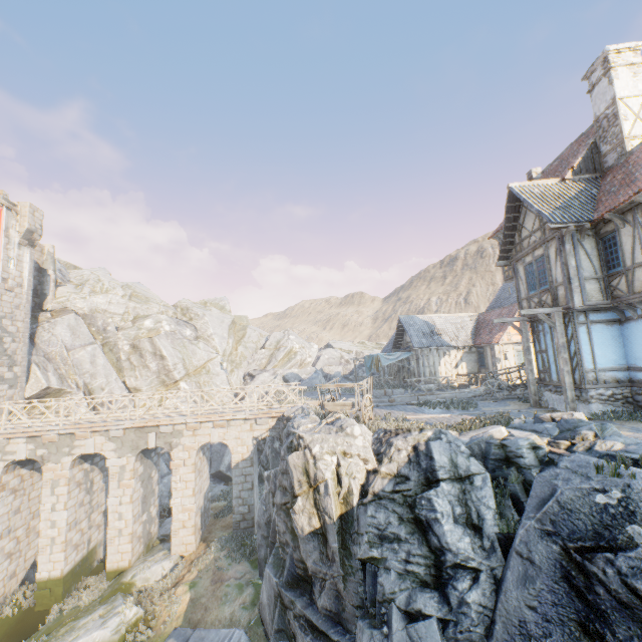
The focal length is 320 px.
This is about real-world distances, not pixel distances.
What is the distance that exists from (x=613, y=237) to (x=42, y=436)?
25885 mm

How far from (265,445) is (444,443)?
21927 millimetres

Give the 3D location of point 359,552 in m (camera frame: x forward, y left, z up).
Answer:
(7.52, -0.90, -5.42)

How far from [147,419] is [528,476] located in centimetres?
1654

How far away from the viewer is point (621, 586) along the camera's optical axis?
4848 mm

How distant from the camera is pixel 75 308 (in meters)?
30.0

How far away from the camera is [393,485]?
26.8 ft

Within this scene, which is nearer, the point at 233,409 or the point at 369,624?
the point at 369,624

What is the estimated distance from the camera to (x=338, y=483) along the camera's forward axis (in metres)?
8.94

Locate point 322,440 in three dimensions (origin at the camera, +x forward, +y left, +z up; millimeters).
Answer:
(9734, -46, -3635)

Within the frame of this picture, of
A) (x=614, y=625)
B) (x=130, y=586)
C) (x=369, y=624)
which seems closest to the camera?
(x=614, y=625)

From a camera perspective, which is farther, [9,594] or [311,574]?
[9,594]

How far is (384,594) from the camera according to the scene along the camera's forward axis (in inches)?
267

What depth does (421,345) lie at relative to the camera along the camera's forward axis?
1037 inches

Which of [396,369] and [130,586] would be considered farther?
[396,369]

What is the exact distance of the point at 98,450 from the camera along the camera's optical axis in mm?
16297

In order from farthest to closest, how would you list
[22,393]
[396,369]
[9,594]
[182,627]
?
[396,369] > [22,393] > [9,594] > [182,627]

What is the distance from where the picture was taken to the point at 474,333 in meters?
28.2

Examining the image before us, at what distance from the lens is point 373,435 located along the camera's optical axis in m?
10.2

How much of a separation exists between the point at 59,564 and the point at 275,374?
22.6 meters

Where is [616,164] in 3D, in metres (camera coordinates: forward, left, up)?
(13.26, -12.20, 6.48)

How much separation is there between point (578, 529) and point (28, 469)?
23861 mm

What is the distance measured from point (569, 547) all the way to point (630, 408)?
886 cm
